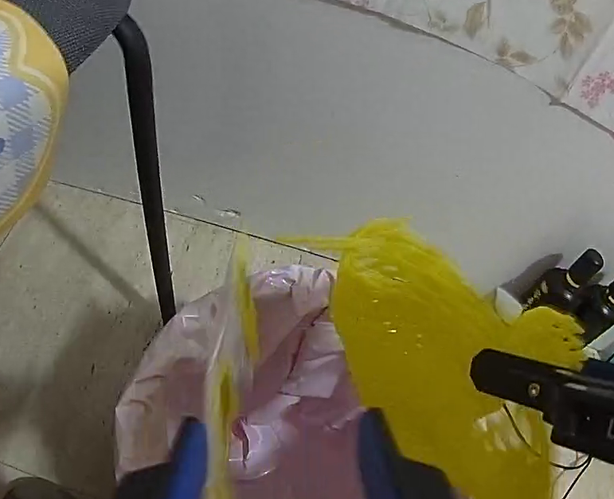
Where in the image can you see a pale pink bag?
(275, 459)

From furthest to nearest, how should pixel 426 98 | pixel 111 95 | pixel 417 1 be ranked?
pixel 111 95 → pixel 426 98 → pixel 417 1

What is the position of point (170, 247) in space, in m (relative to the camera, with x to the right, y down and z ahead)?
(-0.207, -0.005, 0.732)

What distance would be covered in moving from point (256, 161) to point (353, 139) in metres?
0.141

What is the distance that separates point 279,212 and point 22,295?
0.396 meters

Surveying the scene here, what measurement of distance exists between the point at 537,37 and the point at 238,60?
1.150ft

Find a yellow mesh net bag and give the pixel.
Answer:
[427,348]

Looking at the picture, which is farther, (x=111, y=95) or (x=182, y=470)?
(x=111, y=95)

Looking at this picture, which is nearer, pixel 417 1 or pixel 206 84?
pixel 417 1

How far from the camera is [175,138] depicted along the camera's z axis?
2.170 ft

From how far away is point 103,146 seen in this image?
68.4 centimetres

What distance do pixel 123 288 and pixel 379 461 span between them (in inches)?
24.69

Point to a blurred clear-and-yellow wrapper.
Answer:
[232, 411]

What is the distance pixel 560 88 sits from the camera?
20.37 inches

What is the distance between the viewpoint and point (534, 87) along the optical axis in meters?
0.524

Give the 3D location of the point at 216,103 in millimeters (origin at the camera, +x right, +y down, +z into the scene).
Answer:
(-115, -192, 612)

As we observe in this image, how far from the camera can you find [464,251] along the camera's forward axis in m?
0.738

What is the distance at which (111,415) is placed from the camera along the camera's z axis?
21.40 inches

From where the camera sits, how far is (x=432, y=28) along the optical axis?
49.6 centimetres

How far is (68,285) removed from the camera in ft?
2.094
